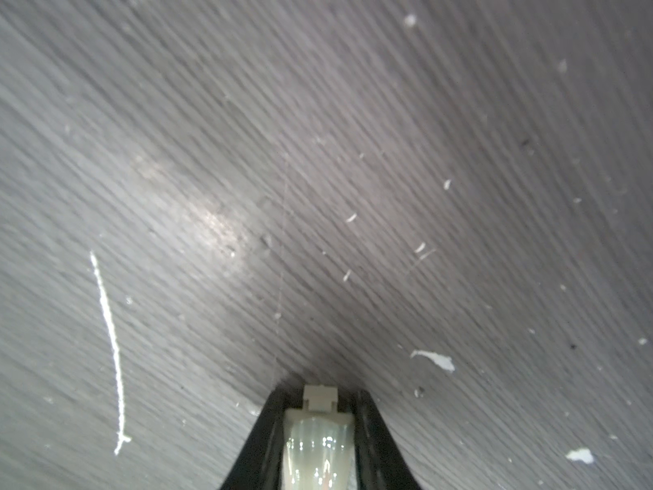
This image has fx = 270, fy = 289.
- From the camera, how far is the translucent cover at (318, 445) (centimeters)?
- Depth: 8.2 cm.
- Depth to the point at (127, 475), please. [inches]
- About 4.2 in from the camera.
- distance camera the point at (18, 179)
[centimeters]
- 7.0 cm from the camera.
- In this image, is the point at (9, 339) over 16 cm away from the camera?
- no
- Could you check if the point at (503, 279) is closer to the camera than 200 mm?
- yes
